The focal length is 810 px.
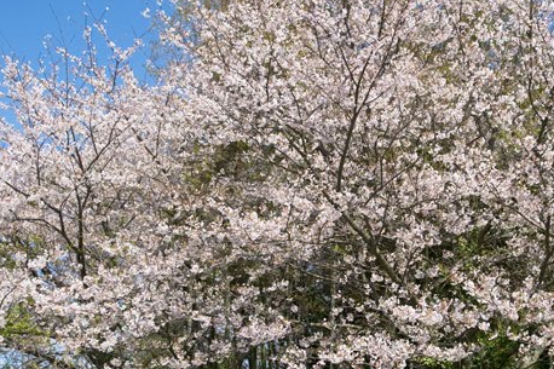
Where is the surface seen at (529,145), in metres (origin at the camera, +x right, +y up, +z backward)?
(2.32, 0.36, -7.29)

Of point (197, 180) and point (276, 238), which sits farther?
point (197, 180)

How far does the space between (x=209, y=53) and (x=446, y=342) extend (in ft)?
13.8

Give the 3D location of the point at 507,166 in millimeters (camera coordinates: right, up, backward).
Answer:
(2502, 200, -8623)

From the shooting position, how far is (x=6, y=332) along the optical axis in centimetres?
804

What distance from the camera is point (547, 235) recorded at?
7.40 metres

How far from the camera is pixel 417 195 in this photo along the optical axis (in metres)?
8.02

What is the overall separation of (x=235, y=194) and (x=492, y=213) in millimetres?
2914

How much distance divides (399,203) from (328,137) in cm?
99

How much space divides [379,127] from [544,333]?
2742 millimetres

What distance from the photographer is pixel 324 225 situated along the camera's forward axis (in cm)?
820

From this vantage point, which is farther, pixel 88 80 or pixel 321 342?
pixel 88 80

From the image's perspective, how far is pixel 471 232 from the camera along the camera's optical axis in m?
8.88

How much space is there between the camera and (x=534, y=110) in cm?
813

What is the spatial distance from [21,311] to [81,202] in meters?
1.47

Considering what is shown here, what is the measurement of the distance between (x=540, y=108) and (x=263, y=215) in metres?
3.26

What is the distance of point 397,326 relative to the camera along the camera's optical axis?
25.0 feet

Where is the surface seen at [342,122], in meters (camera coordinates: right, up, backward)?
(0.66, 0.61, -8.07)

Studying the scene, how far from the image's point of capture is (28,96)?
30.0ft

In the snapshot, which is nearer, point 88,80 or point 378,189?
point 378,189

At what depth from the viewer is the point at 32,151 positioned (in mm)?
9070
